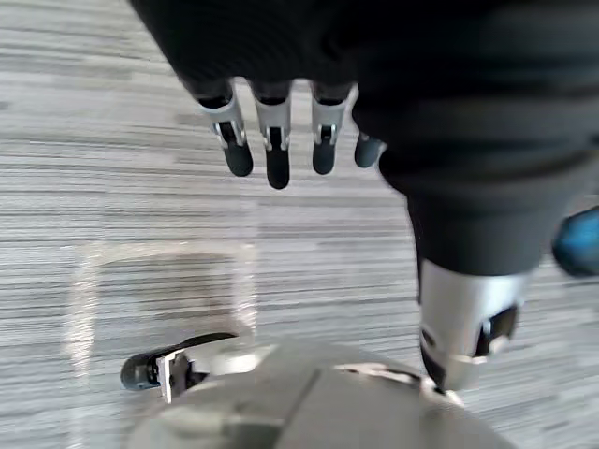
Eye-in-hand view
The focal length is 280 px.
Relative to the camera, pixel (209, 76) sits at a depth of 69 mm.
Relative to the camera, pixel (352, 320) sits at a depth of 598 mm.
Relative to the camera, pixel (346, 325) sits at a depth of 592 mm.
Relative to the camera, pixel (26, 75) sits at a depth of 549 mm.
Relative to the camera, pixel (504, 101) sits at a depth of 45 mm.
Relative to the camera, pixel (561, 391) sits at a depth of 680 mm.
